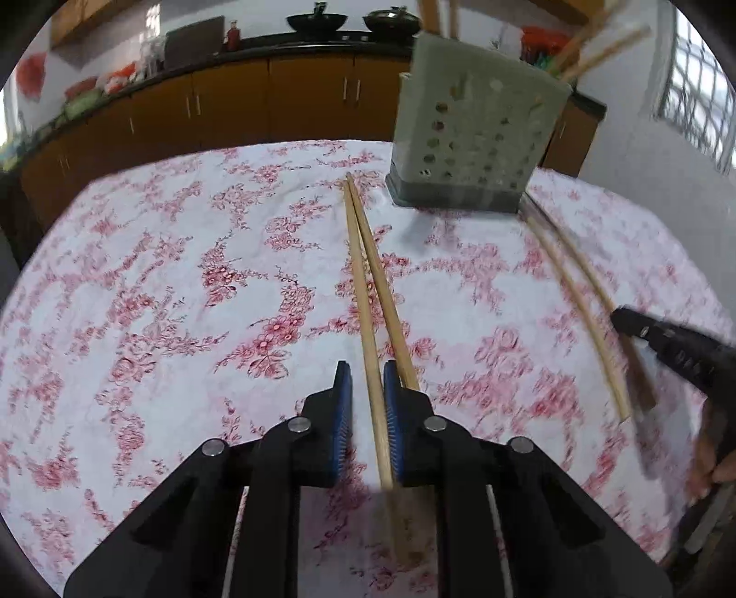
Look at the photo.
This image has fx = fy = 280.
Operator: What depth would a depth sensor at the camera report for the pale green perforated utensil holder located at <479, 138>, in centimeters? Round it. Spell it out.
Robot: Eighteen centimetres.
Operator: Which of the two, the table located at <161, 285> or the surface at <187, 157>, is further from the camera?
Robot: The surface at <187, 157>.
Operator: The surface at <556, 372> is how far from the camera, in centimeters? Round it. Spell it out.
Robot: Fourteen centimetres.
Operator: Compute the depth of the surface at <166, 141> in camera coordinates. Measure in centimeters. Round it. Spell it out.
Robot: One hundred three centimetres.
Operator: Which of these two is further from the camera: the surface at <199, 123>, the surface at <192, 219>?
Robot: The surface at <199, 123>.
Operator: If you measured from the camera, would the surface at <248, 167> or the surface at <589, 370> be closer?
Robot: The surface at <589, 370>.
